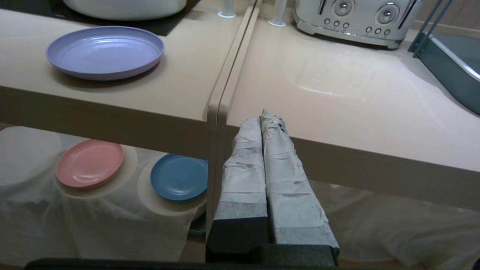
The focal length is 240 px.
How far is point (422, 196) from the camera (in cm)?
38.6
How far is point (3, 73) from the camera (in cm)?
38.5
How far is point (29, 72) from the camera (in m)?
0.395
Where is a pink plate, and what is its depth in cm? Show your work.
Pixel: (89, 162)
Edge pixels: (57, 164), (122, 164)
Apparent size = 122 − 57 = 65 px
Physical size ≈ 18.8 cm
Distance from the camera = focal length × physical size / apparent size = 240 × 18.8 / 65 = 69.4 cm
